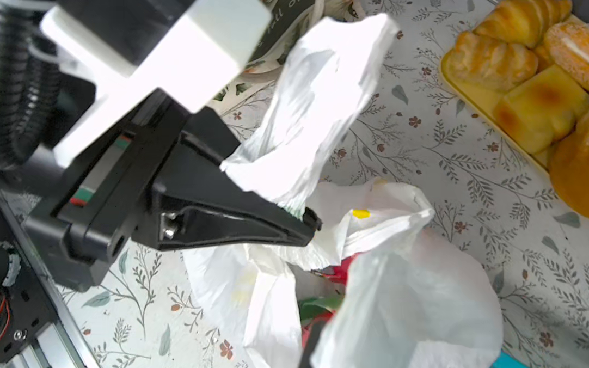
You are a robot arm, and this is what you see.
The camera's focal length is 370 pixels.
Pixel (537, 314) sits 15.9 in from the camera.
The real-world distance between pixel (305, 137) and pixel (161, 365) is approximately 16.5 in.
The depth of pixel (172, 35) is 3.7 in.
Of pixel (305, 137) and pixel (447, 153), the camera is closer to pixel (305, 137).
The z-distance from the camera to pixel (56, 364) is 19.0 in.
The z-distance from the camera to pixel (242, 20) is 4.0 in.
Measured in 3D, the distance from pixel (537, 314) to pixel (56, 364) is 21.6 in.
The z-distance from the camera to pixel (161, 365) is 18.1 in.
